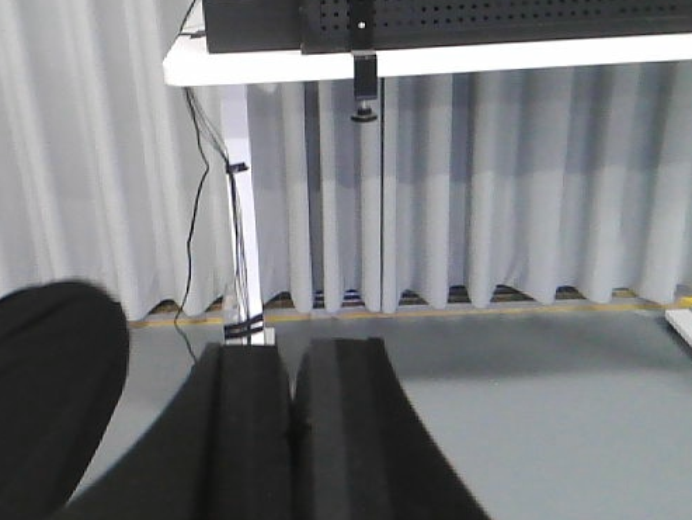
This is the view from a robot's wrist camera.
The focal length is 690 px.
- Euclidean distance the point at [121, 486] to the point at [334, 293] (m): 1.7
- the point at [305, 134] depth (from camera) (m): 1.6
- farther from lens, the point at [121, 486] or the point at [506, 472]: point at [506, 472]
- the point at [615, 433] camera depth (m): 1.5
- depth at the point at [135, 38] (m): 1.5
